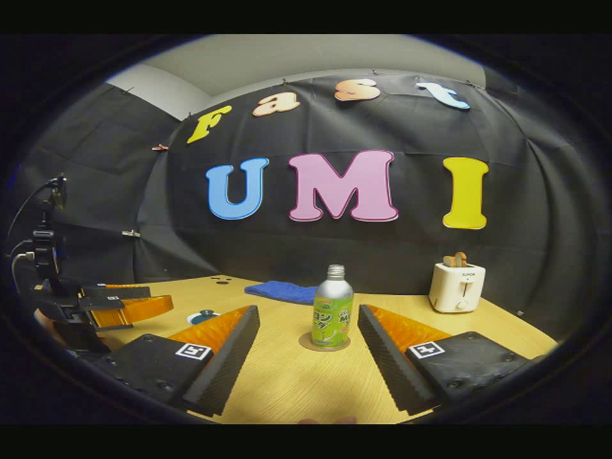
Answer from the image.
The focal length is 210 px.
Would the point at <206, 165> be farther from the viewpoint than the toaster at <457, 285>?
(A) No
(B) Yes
B
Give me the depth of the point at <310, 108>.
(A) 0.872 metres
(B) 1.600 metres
A
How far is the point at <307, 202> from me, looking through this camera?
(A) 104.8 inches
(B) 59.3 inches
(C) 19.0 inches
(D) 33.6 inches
D
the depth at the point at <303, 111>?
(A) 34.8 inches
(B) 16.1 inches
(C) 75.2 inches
A
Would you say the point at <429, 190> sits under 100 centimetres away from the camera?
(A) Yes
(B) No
A
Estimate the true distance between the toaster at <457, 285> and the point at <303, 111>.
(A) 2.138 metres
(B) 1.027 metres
B
